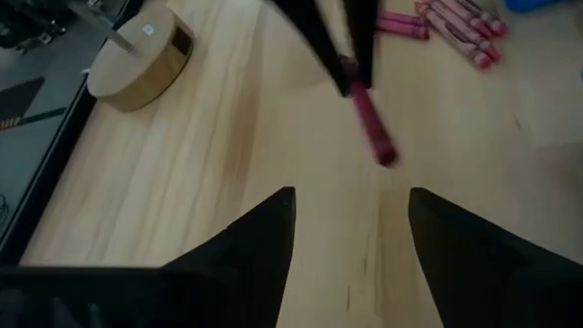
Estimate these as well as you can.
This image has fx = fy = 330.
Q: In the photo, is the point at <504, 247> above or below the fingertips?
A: below
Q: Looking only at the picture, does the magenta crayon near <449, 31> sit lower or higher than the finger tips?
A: higher
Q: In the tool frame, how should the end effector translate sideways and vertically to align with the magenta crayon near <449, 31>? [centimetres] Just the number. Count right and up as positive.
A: 8.2, 5.2
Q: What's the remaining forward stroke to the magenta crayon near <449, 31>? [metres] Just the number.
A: 0.166
